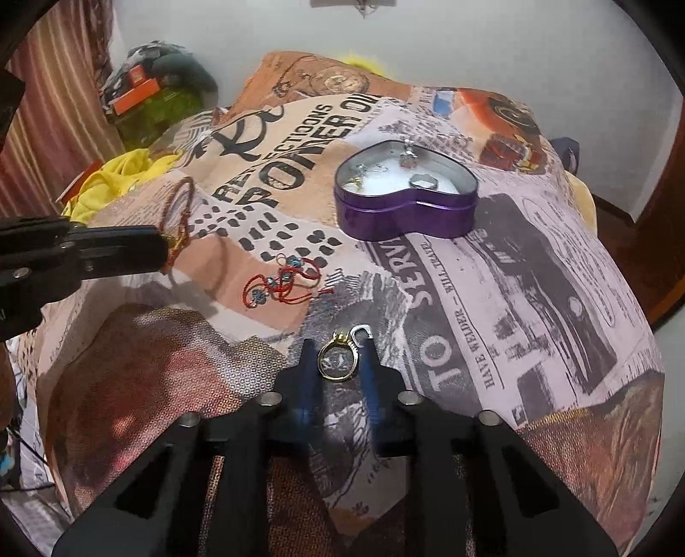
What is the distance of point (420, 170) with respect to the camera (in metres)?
0.189

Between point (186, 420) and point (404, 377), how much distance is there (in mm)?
90

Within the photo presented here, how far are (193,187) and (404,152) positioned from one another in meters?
0.184

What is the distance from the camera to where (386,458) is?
0.087 metres

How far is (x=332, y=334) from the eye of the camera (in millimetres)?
127

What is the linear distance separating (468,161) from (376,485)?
30.7cm

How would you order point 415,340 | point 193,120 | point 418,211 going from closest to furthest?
1. point 415,340
2. point 418,211
3. point 193,120

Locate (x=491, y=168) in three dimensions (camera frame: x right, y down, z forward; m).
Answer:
(0.176, -0.127, 0.236)

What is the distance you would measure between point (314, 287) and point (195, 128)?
1.047 metres

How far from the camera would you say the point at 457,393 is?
10.0cm

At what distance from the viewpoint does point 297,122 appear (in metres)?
0.285

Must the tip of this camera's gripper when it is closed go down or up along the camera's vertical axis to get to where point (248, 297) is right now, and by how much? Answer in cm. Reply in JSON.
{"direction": "up", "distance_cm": 2.8}

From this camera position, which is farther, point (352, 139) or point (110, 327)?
point (352, 139)

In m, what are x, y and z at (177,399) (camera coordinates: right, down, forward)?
(-0.075, 0.056, 0.102)

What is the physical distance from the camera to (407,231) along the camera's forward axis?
0.169 m

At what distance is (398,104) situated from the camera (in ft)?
1.049

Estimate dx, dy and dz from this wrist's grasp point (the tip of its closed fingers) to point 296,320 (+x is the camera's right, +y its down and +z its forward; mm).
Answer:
(-20, -17, 5)

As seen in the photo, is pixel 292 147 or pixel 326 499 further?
pixel 292 147

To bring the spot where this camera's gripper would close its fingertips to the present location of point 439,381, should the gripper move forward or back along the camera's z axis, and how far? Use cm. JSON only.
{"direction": "back", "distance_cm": 2.4}

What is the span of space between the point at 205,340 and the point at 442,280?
13.3 cm

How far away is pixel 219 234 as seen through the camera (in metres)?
0.165

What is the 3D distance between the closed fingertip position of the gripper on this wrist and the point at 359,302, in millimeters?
30

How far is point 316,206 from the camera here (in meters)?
0.200

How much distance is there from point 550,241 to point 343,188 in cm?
16.3

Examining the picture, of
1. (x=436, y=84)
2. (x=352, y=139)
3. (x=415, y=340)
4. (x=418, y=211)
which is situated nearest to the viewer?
(x=415, y=340)

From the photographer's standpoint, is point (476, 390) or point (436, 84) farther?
point (436, 84)

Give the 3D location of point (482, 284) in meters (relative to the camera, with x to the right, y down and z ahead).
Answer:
(0.085, 0.001, 0.134)
